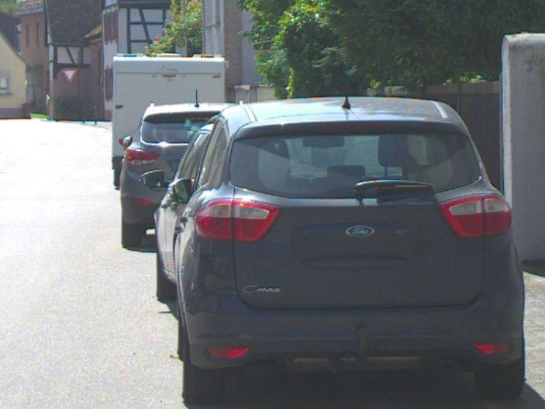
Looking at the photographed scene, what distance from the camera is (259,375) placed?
45.4ft

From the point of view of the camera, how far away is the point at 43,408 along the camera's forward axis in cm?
1377

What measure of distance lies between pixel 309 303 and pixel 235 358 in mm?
472

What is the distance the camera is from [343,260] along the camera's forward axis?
13389mm

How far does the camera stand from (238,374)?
13429mm

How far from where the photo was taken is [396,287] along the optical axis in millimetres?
13351

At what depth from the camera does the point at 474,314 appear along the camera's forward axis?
1340 centimetres

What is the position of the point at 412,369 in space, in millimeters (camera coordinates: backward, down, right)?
(-13688, 837, 719)

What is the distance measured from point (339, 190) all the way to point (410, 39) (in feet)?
44.6

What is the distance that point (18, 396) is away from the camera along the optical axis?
46.7ft

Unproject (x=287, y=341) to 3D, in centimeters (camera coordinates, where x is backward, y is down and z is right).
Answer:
(-1335, 68, 7)

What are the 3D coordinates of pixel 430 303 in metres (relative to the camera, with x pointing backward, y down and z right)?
(-13.37, 0.49, 0.79)

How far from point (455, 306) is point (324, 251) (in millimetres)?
712

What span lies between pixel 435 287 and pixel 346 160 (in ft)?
2.52

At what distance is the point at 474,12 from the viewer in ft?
86.0

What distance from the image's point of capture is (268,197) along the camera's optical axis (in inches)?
535
